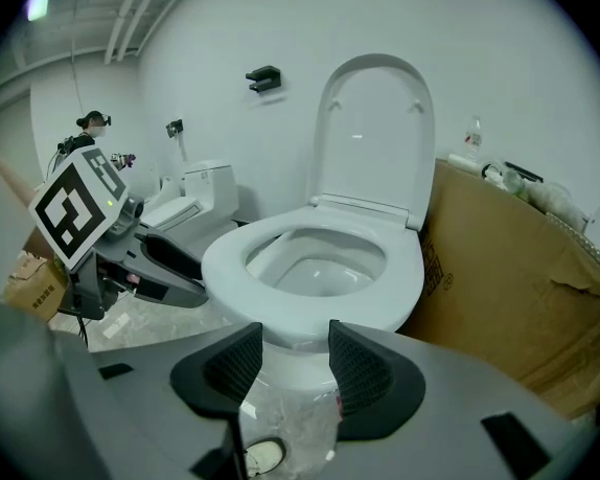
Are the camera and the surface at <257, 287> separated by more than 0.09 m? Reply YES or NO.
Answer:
YES.
